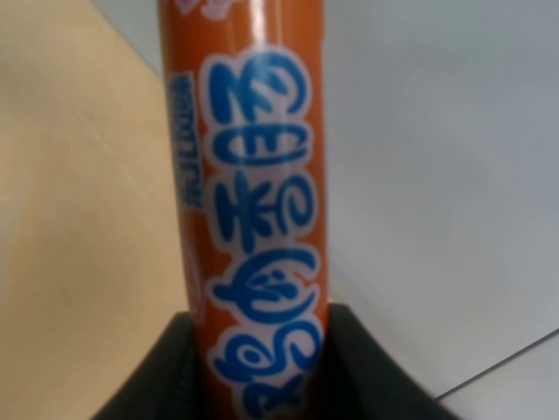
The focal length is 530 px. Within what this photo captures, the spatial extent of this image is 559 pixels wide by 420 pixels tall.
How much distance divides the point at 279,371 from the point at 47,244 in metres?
0.375

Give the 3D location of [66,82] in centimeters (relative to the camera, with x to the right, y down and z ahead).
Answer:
(-16.9, -10.7, 41.8)

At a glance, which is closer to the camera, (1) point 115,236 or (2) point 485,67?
(2) point 485,67

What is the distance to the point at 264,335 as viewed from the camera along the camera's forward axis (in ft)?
0.312

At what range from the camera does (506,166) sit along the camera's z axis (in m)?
0.353

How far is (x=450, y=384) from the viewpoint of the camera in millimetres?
440

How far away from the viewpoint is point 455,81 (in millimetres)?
345

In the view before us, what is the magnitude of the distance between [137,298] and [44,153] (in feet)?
0.467

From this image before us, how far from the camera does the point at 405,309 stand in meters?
0.436

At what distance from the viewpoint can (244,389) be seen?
3.88 inches

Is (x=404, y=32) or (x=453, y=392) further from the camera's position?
(x=453, y=392)

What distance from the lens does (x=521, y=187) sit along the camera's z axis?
35.4 centimetres

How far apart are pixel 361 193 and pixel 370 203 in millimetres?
10

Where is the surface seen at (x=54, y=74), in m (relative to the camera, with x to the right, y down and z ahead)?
(-0.176, -0.112, 0.413)

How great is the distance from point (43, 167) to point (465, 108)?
331 mm

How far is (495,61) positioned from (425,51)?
0.141ft

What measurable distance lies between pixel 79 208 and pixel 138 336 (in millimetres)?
122

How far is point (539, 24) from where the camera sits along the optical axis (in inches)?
12.09

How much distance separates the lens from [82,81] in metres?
0.417

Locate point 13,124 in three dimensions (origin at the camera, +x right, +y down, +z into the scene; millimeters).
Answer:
(-214, -77, 428)

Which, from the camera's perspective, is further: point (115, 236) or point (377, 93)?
point (115, 236)
